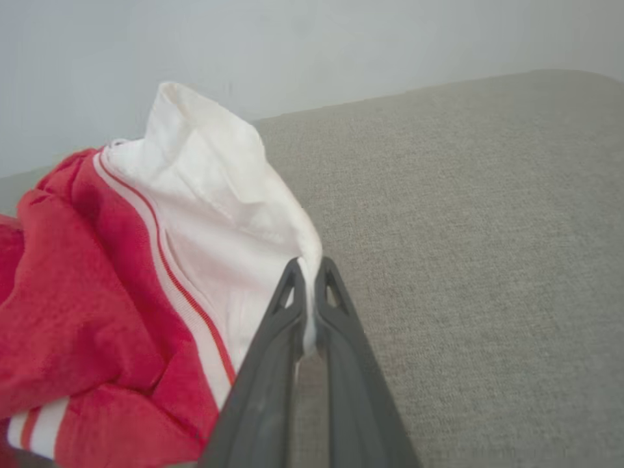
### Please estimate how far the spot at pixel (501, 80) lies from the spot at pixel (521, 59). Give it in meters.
0.178

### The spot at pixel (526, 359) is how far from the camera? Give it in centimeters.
12.4

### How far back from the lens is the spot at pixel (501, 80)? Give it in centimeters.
32.1

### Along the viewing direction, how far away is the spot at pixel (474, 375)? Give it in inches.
4.9

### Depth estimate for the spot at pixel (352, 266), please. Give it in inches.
6.7

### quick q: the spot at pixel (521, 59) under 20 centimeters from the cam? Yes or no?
No.

